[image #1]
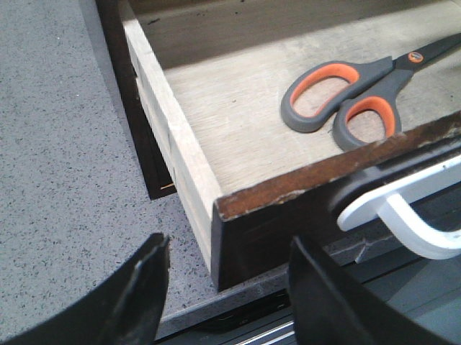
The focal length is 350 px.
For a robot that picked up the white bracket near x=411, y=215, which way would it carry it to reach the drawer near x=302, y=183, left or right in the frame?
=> Left.
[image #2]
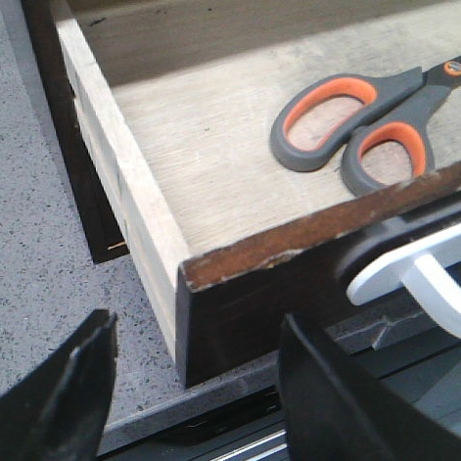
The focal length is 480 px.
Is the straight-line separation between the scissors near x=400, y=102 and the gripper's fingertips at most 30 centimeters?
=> Yes.
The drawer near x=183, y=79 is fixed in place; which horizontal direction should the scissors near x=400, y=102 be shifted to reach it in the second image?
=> Left.
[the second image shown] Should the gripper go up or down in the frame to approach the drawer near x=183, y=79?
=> Up.
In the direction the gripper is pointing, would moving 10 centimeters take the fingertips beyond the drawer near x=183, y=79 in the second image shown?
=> No.
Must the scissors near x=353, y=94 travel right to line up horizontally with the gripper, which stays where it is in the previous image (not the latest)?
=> No.
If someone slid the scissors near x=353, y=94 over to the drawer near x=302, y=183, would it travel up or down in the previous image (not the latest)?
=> Down.
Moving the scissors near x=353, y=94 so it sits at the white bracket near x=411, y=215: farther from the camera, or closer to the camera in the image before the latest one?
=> Closer.
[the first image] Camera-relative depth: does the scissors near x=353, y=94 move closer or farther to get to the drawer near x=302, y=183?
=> Closer.
